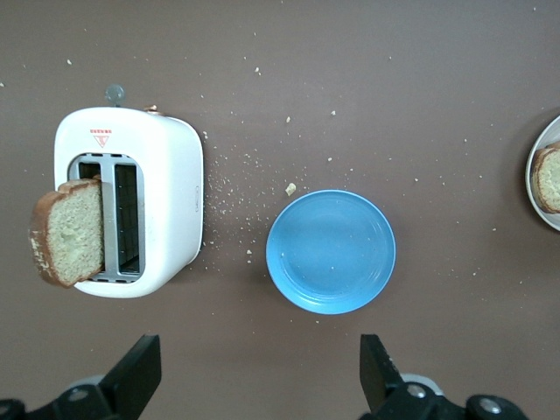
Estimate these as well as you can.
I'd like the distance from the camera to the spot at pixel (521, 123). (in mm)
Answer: 499 millimetres
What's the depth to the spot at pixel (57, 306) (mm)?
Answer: 581 millimetres
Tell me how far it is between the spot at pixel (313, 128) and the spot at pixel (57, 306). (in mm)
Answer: 529 millimetres
